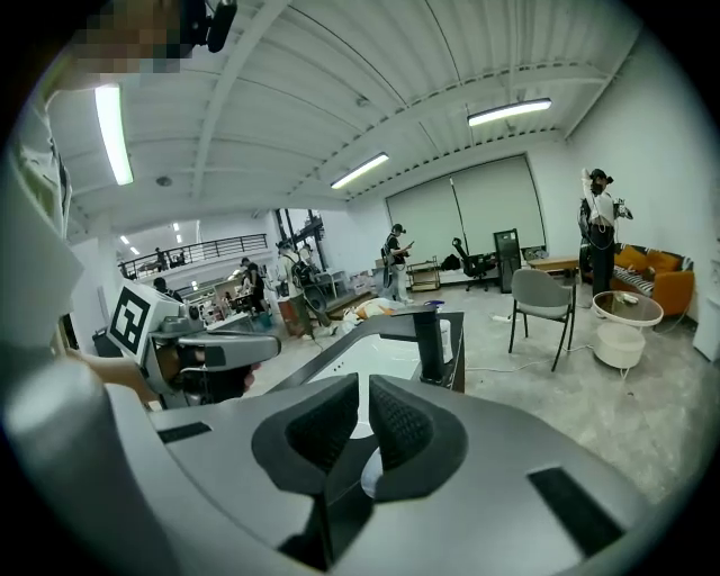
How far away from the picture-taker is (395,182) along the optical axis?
3903 millimetres

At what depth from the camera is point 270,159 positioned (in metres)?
2.024

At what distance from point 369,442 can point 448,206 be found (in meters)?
4.514

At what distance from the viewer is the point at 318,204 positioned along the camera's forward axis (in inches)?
155.47

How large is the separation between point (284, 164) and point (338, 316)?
9.684 ft

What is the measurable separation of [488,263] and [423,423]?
13.002 ft

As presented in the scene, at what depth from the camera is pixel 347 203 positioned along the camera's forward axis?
15.505 feet

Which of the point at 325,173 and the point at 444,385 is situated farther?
the point at 325,173

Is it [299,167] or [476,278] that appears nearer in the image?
[299,167]

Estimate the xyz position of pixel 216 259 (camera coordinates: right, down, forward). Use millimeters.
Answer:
(-4216, -915, 3938)

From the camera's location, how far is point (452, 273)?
3.749m

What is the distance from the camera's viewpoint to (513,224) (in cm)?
285.7

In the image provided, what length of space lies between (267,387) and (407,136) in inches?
168.77

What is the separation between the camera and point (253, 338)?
152 mm

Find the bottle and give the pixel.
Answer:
[367, 475]

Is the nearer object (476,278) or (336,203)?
(476,278)

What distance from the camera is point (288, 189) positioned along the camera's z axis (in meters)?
3.099

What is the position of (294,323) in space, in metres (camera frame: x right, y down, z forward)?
(-1.298, 0.601, 3.010)
